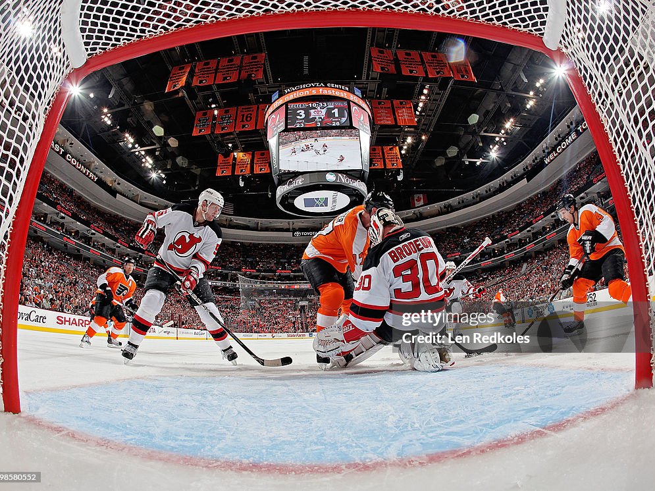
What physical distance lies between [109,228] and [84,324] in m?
10.5

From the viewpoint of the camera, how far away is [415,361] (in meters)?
2.20

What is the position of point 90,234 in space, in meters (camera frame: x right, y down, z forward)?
(-11.16, -0.51, 17.23)

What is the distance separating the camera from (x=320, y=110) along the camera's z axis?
357 inches

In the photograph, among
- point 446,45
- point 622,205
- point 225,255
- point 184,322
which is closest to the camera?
point 622,205

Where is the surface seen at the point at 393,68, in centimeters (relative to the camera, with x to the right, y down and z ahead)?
(200, -533, 1107)

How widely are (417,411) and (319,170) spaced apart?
27.8 ft

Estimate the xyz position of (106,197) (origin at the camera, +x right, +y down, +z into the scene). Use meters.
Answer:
(-10.89, -2.36, 18.08)

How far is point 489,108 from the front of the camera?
15661 millimetres

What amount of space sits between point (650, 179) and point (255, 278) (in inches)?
937

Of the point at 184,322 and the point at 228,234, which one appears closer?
the point at 184,322

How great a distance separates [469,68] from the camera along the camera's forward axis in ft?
37.0

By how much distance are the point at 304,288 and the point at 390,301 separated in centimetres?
1889

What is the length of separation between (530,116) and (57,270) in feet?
65.4

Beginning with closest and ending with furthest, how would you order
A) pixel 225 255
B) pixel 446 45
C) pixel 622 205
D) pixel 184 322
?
pixel 622 205, pixel 446 45, pixel 184 322, pixel 225 255

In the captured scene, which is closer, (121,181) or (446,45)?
(446,45)

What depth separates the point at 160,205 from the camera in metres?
20.8

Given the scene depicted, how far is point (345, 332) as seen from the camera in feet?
7.95

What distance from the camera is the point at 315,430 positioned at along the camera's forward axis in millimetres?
1007

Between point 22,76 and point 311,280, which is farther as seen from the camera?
point 311,280

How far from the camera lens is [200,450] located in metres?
0.86

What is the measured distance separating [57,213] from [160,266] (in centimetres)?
1450

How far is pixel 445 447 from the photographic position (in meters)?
0.83
